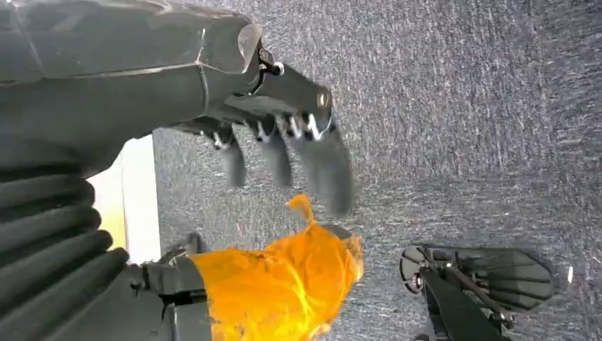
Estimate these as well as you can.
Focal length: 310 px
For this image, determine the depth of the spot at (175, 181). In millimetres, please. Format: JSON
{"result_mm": 1197}
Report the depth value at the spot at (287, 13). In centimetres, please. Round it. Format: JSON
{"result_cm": 76}
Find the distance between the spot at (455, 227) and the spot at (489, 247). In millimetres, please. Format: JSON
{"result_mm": 61}
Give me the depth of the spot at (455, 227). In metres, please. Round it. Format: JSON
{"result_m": 0.55}
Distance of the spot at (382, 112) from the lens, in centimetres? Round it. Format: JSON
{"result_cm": 62}
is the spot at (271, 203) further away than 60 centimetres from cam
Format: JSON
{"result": true}
